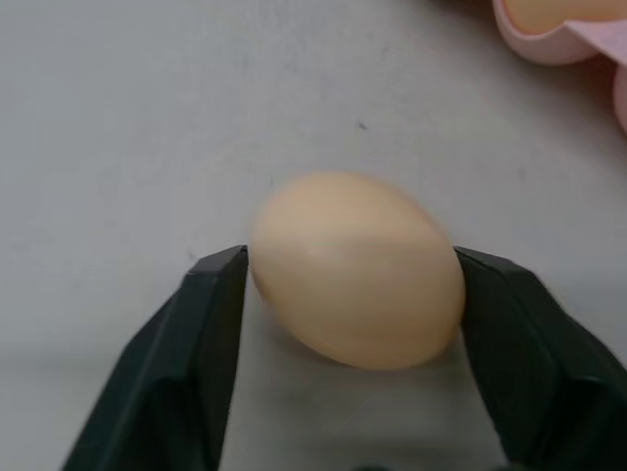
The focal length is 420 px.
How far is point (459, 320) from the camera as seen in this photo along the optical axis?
8.9cm

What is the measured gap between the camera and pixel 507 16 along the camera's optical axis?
11.3cm

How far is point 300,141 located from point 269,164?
0.039 feet

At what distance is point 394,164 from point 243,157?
0.146 ft

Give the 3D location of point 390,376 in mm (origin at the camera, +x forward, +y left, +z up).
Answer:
(92, -17, -31)

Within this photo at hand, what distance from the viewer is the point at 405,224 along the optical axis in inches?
3.38

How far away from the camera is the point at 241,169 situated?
4.89 inches

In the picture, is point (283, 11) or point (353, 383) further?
point (283, 11)

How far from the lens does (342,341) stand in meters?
0.083

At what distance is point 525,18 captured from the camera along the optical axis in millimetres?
108

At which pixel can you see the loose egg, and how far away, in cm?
[358,267], 8.0 cm

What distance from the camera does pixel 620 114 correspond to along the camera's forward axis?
0.107 metres

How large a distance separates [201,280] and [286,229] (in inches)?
0.80

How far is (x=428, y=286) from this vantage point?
0.270ft

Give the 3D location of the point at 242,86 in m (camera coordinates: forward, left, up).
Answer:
(0.138, 0.023, 0.049)

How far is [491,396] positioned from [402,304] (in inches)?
0.93

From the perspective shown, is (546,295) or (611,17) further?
(611,17)

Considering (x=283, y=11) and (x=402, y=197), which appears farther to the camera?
(x=283, y=11)
